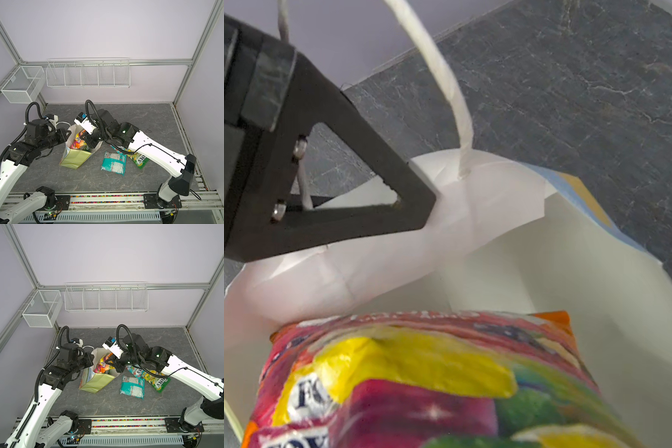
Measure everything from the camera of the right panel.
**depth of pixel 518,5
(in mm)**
Somewhere near 673 mm.

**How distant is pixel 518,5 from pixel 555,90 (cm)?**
That's roughly 16.5 cm.

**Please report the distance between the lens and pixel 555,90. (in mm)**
Around 590 mm.

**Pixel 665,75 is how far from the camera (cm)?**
I'd estimate 60.2 cm.

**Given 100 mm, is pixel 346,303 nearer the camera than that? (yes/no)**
No.

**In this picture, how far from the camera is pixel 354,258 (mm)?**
Estimated at 163 mm.

